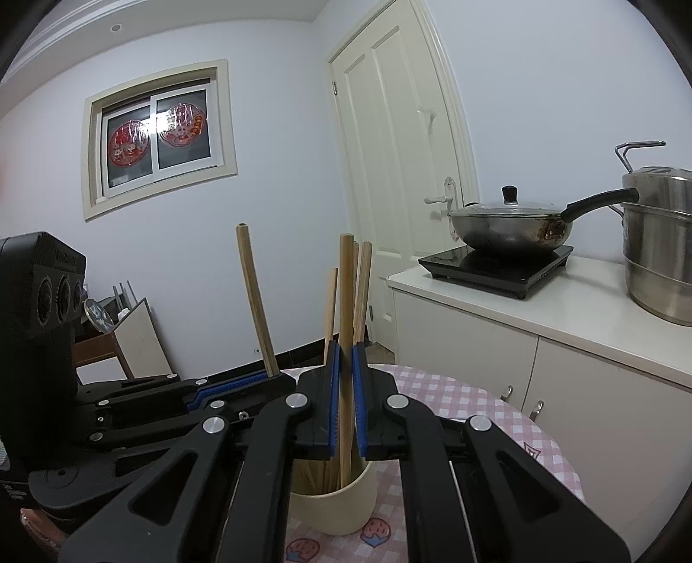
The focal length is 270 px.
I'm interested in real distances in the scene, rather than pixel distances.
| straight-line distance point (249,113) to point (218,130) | 8 in |
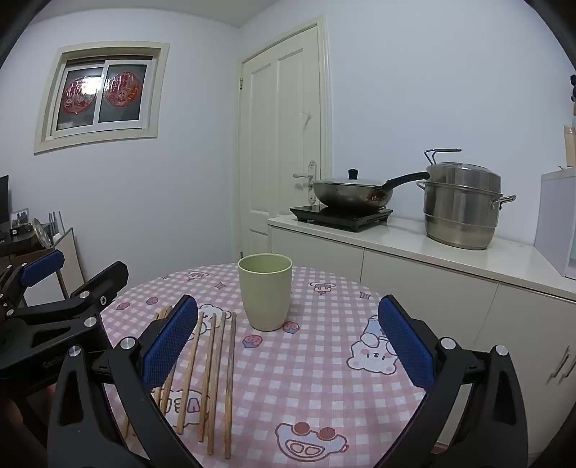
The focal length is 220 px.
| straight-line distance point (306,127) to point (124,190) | 50 in |
